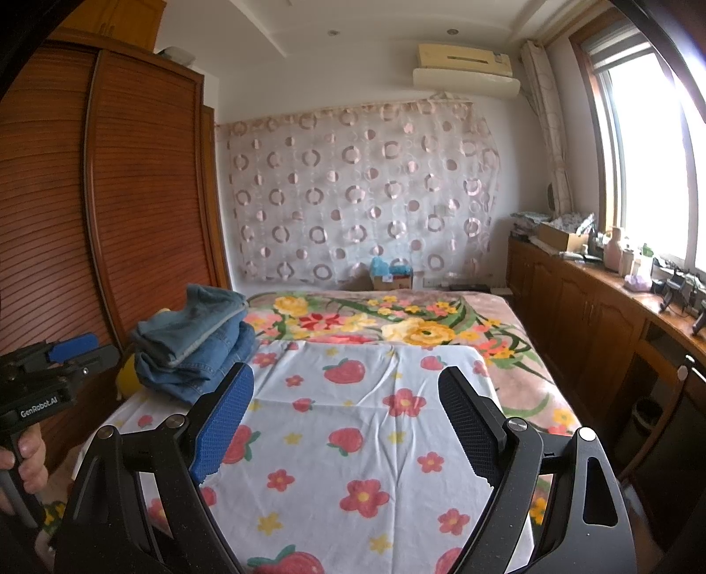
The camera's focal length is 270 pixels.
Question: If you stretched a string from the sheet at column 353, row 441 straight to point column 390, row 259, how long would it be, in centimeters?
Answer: 192

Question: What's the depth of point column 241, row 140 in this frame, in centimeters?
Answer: 195

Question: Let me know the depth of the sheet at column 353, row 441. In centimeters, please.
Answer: 33

